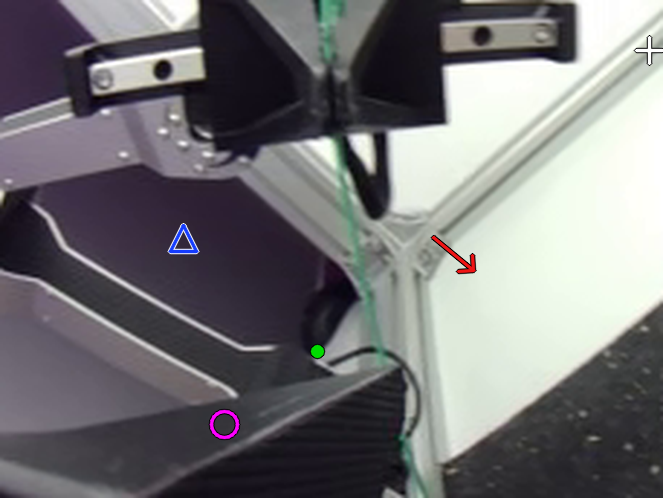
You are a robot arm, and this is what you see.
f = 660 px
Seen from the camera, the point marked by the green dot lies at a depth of 36 inches.
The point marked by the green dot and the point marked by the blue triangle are 37 inches apart.
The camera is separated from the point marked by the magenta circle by 3 inches.
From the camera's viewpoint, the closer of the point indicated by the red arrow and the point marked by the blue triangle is the point indicated by the red arrow.
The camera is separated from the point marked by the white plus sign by 26 inches.
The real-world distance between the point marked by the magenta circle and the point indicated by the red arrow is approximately 26 inches.
